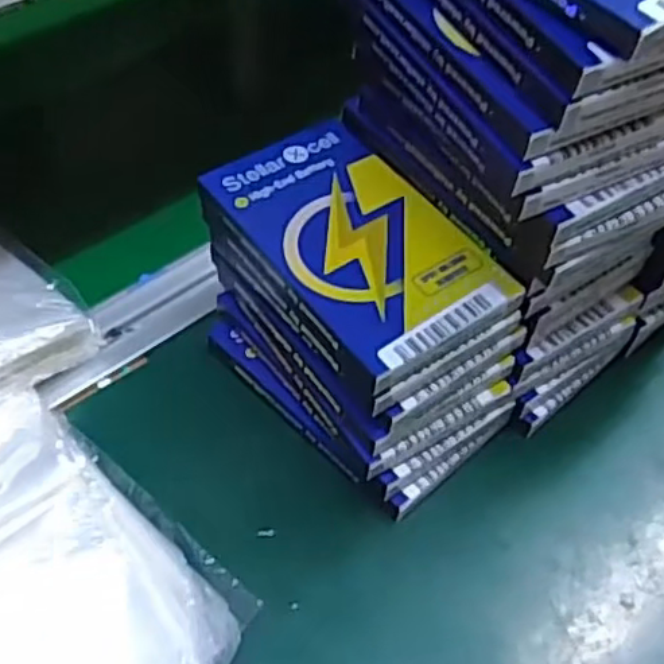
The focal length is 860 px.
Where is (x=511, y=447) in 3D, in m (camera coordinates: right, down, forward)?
(0.088, 0.057, 0.425)

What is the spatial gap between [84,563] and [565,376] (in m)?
0.230

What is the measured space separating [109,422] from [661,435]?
0.892 feet

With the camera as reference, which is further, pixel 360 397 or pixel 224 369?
pixel 224 369

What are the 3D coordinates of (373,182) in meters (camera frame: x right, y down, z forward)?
(0.019, -0.068, 0.390)

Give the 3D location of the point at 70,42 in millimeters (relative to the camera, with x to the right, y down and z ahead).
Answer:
(-256, -283, 834)

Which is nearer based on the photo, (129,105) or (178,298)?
(178,298)

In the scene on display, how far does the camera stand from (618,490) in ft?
1.379

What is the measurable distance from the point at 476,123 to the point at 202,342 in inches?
7.48

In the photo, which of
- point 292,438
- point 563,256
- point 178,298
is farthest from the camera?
point 178,298

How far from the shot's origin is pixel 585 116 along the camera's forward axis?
28.7cm

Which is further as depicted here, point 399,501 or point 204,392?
point 204,392

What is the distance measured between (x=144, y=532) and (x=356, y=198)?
0.170 metres

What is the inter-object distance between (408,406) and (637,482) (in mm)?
143

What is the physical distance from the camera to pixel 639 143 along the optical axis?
319mm

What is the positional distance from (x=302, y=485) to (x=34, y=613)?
0.124 m

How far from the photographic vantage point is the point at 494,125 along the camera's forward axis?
11.93 inches

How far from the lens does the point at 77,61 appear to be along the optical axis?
2.769ft

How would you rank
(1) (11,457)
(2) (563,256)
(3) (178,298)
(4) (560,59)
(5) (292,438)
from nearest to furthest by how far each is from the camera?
1. (4) (560,59)
2. (2) (563,256)
3. (1) (11,457)
4. (5) (292,438)
5. (3) (178,298)

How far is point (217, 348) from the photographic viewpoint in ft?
1.409

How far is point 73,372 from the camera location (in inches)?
16.81

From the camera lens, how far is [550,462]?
0.427 m

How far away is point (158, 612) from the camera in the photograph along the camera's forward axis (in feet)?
1.083
